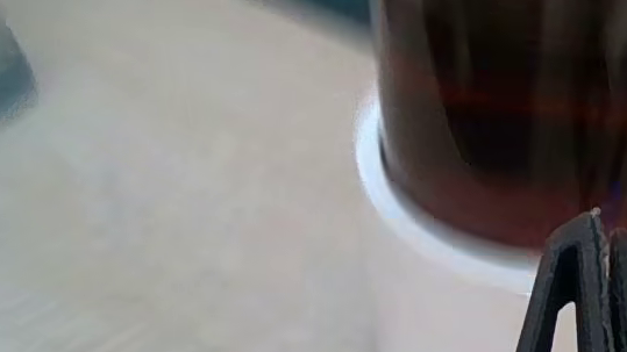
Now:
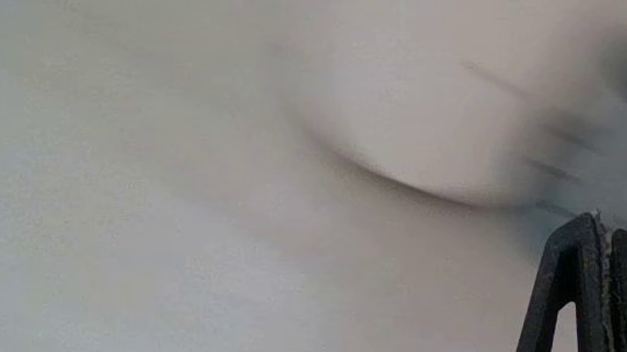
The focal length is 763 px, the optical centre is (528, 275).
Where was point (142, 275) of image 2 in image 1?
out of view
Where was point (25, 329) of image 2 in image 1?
out of view
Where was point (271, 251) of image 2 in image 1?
out of view
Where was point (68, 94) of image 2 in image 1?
out of view
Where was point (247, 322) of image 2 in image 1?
out of view
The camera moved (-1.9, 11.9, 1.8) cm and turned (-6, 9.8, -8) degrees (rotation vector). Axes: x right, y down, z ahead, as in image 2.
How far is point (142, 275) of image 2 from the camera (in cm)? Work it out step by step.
Match in image 1: out of view, so can't triangulate
Depth by eye ≈ 47.0 cm
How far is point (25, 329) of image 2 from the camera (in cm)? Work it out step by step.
Match in image 1: out of view, so can't triangulate
Depth by eye ≈ 43.4 cm
